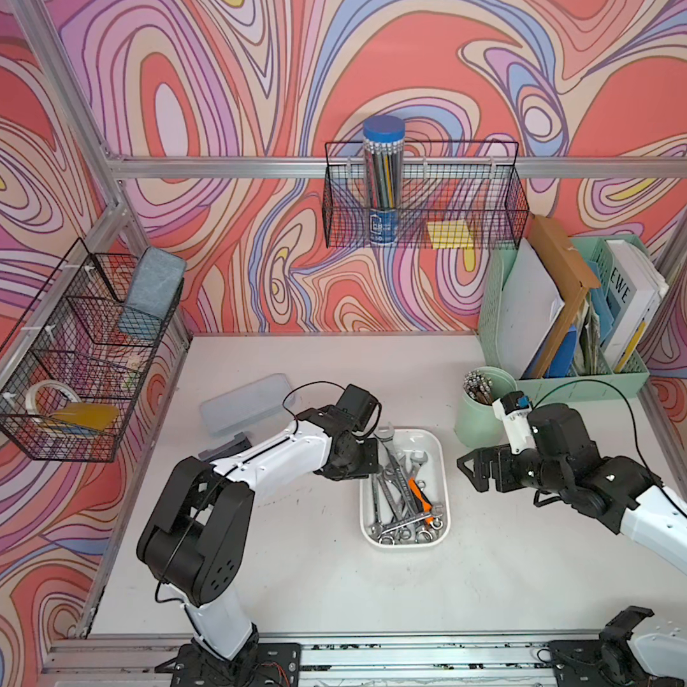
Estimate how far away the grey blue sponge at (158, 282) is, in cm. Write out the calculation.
Edges: (146, 312), (170, 253)
Actual size ≈ 11.3 cm
Size in pixels = √((170 − 146)² + (312 − 253)²) = 64 px
Focal length ≈ 470 px
Distance = focal length × actual size ÷ size in pixels = 470 × 11.3 ÷ 64 = 83.0 cm
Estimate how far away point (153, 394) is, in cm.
111.8
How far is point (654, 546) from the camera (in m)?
0.52
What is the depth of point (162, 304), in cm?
83.0
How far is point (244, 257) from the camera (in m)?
1.09
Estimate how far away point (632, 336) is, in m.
1.03
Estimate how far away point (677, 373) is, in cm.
108.0
